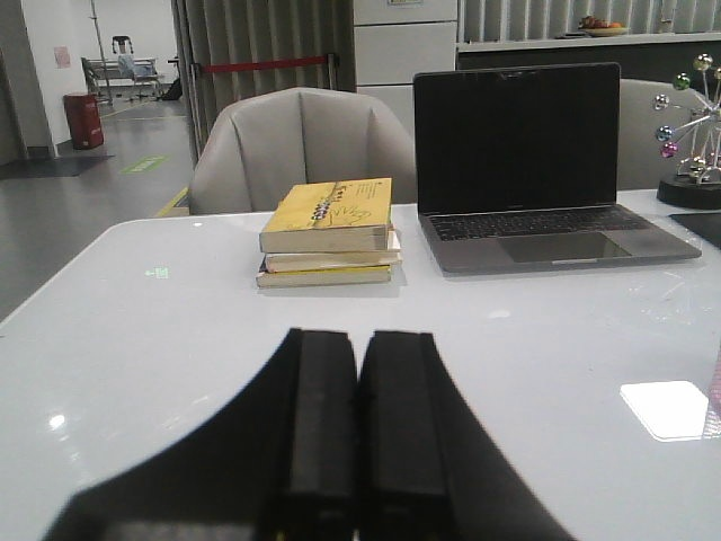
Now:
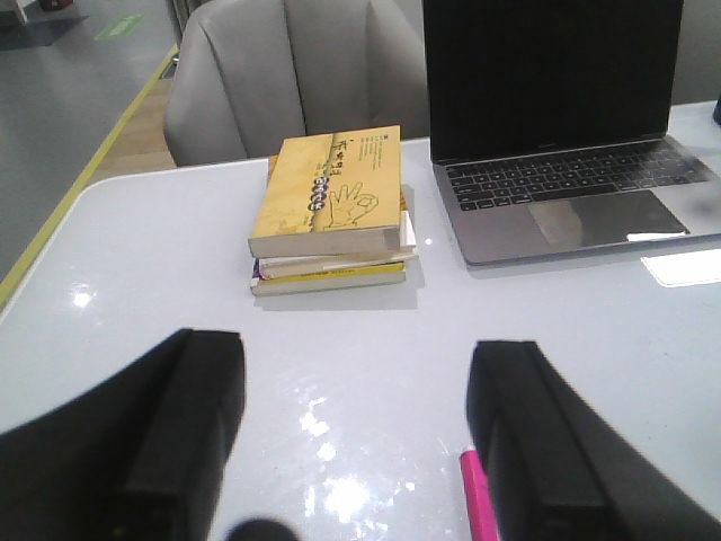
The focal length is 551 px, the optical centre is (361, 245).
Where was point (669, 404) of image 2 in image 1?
[609, 352]
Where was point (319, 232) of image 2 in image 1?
[320, 229]
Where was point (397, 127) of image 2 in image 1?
[389, 179]
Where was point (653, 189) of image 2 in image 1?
[603, 232]
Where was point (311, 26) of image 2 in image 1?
[321, 126]
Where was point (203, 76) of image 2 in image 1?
[226, 155]
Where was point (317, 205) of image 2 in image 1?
[319, 217]
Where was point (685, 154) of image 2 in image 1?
[631, 214]
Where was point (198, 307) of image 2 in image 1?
[209, 293]
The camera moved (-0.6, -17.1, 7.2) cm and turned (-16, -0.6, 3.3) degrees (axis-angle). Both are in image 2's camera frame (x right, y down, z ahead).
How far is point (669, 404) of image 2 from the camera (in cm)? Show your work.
Same point in image 1: (609, 352)
Lens distortion: small
Corrected for the turn = (609, 352) rotated by (16, 0.6, -3.3) degrees = (614, 182)
Disparity in y = 182 - 404 = -222 px
Pixels from centre = 182 - 245 = -63 px
Depth = (focal length * move down - pixels from centre * move ahead) / disparity = (551 * (-17.1) - (-63) * 7.2) / (-222) = (-9422.1 - (-453.6)) / (-222) = -8968.5 / (-222) = 40.4 cm
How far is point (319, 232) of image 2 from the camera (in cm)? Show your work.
Same point in image 1: (320, 229)
Lens distortion: small
Corrected for the turn = (320, 229) rotated by (16, 0.6, -3.3) degrees = (318, 72)
Disparity in y = 72 - 232 = -160 px
Pixels from centre = 72 - 245 = -173 px
Depth = (focal length * move down - pixels from centre * move ahead) / disparity = (551 * (-17.1) - (-173) * 7.2) / (-160) = (-9422.1 - (-1245.6)) / (-160) = -8176.5 / (-160) = 51.1 cm
